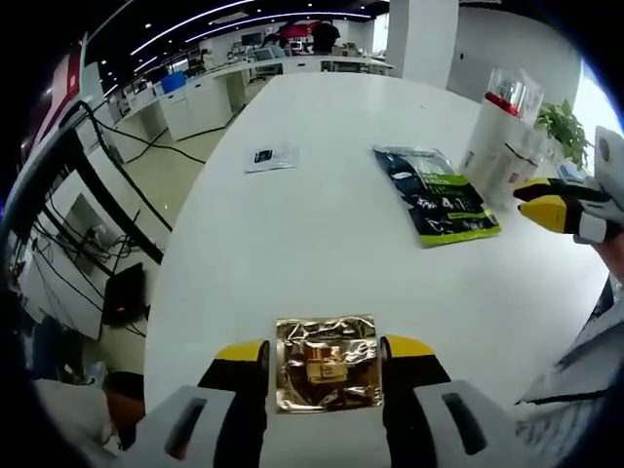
Distance from camera: which is greater, the white table near (312,244) or the gold foil sachet near (327,360)?
[A] the white table
[B] the gold foil sachet
[A] the white table
Say which is more distant from the camera: the small sachet near (270,156) or the spot at pixel (427,330).
[A] the spot at pixel (427,330)
[B] the small sachet near (270,156)
[B] the small sachet near (270,156)
How far off is the black-and-green packet near (436,192) from whoever took this picture?
[A] 60.1 centimetres
[B] 34.0 centimetres
[C] 10.9 centimetres
[D] 19.3 centimetres
[D] 19.3 centimetres
